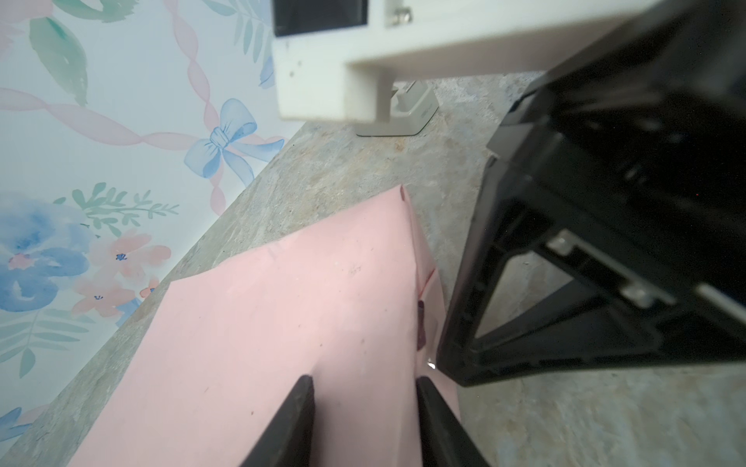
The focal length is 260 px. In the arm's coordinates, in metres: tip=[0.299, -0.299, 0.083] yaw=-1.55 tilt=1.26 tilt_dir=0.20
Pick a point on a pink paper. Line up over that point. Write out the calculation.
Pink paper: at (307, 305)
Where the gripper would land: (364, 390)
Offset right in the picture ≈ -0.028 m
Offset up in the picture ≈ 0.037 m
Picture right, in the arm's axes = (cos(yaw), sin(yaw)) = (cos(-1.55), sin(-1.55)) = (0.021, -1.000)
Picture up, in the arm's axes = (-sin(yaw), cos(yaw)) = (1.000, 0.021)
Move = offset right · picture right + offset up · picture up = -0.028 · (0.021, -1.000) + 0.037 · (1.000, 0.021) = (0.036, 0.029) m
New position = tip + move = (0.299, -0.299) + (0.036, 0.029) = (0.335, -0.270) m
Distance to move = √(0.036² + 0.029²) = 0.046 m
Already lined up (within 0.02 m)? 0.046 ≥ 0.02, so no
